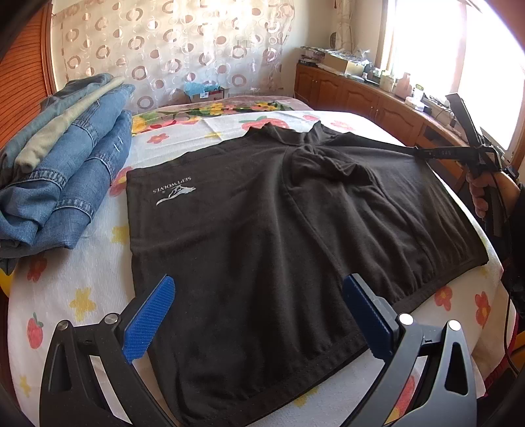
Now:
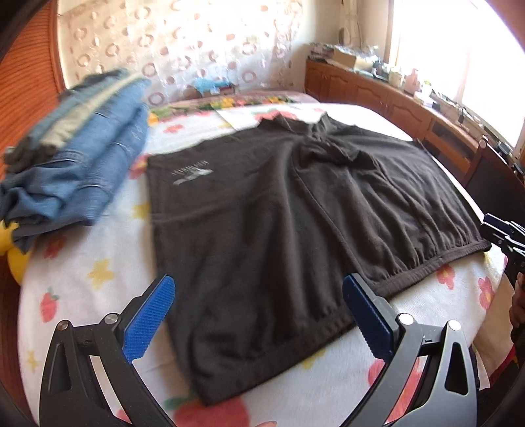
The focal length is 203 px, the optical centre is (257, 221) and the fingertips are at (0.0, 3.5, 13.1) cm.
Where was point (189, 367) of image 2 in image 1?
[178, 407]
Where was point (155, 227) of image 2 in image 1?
[135, 256]
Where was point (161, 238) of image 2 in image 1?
[141, 269]
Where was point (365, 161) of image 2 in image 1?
[361, 175]
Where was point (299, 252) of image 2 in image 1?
[290, 284]
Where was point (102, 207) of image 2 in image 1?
[81, 229]
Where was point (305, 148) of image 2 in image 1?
[297, 163]
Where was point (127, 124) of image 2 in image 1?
[107, 135]
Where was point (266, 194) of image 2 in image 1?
[254, 218]
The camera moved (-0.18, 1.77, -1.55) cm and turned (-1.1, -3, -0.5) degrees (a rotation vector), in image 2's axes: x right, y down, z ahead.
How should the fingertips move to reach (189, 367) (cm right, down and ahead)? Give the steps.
In image 1: (178, 407)
Lens distortion: too large to triangulate
Depth: about 9.1 cm
Right of the camera: about -3.9 cm
Down from the camera: about 8.6 cm
From the fingertips = (right, down, depth) - fingertips = (-3.9, 8.6, 9.1) - (0.0, 3.5, 13.1) = (-3.9, 5.1, -4.0) cm
Would the fingertips close on that exact spot? no
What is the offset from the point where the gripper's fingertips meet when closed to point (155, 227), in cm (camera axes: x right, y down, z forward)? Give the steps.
In image 1: (135, 256)
Lens distortion: too large to triangulate
Depth: about 15.9 cm
Right of the camera: about -8.7 cm
Down from the camera: about 0.6 cm
From the fingertips = (right, down, depth) - fingertips = (-8.7, 0.6, 15.9) - (0.0, 3.5, 13.1) = (-8.7, -2.9, 2.8) cm
Would the fingertips close on that exact spot? no
